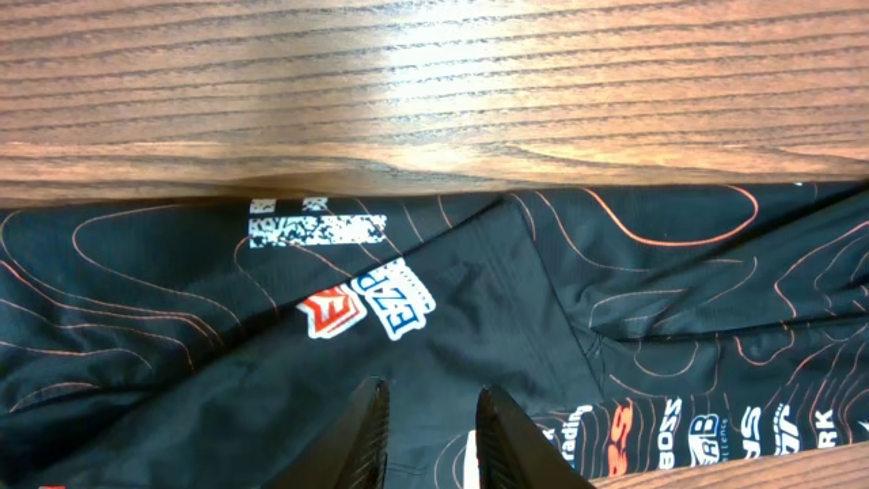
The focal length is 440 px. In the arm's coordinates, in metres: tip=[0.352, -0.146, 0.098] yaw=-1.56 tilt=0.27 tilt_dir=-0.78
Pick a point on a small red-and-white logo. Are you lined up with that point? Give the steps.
Small red-and-white logo: at (333, 307)
Spot straight below the gripper: (391, 272)
Offset right in the picture ~ -0.024 m
Offset up in the picture ~ -0.016 m
Picture right, in the arm's axes = (cos(yaw), sin(yaw)) = (cos(-1.56), sin(-1.56)) = (0.011, -1.000)
Picture up, in the arm's axes = (-sin(yaw), cos(yaw)) = (1.000, 0.011)
Move = offset right * picture right + offset up * picture up = -0.024 * (0.011, -1.000) + (-0.016) * (1.000, 0.011) = (-0.016, 0.024) m
New position = tip + move = (0.352, -0.146) + (-0.016, 0.024) = (0.336, -0.122) m
Distance to move = sqrt((-0.016)**2 + 0.024**2) = 0.029 m
Lined up (within 0.02 m)? 0.029 >= 0.02, so no
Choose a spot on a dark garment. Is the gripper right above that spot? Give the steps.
Dark garment: at (653, 306)
Spot straight below the gripper: (391, 272)
Offset right in the picture ~ 0.128 m
Offset up in the picture ~ -0.026 m
Picture right, in the arm's axes = (cos(yaw), sin(yaw)) = (cos(-1.56), sin(-1.56)) = (0.011, -1.000)
Picture up, in the arm's axes = (-sin(yaw), cos(yaw)) = (1.000, 0.011)
Move = offset right * picture right + offset up * picture up = 0.128 * (0.011, -1.000) + (-0.026) * (1.000, 0.011) = (-0.025, -0.128) m
New position = tip + move = (0.352, -0.146) + (-0.025, -0.128) = (0.327, -0.274) m
Distance to move = sqrt((-0.025)**2 + (-0.128)**2) = 0.130 m
Lined up (within 0.02 m)? 0.130 >= 0.02, so no
